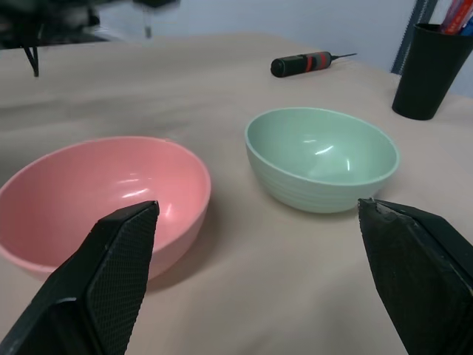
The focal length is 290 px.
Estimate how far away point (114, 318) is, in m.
0.065
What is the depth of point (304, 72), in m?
0.564
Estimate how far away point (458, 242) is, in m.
0.066
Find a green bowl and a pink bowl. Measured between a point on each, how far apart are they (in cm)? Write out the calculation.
Green bowl: at (319, 159), depth ≈ 30.4 cm
Pink bowl: at (69, 194), depth ≈ 22.8 cm
Offset in the image plane ≈ 22.1 cm
Depth offset = 30.4 - 22.8 = 7.6 cm
Distance = √(offset in the image plane² + depth offset²) = √(22.1² + 7.6²) = 23.4 cm
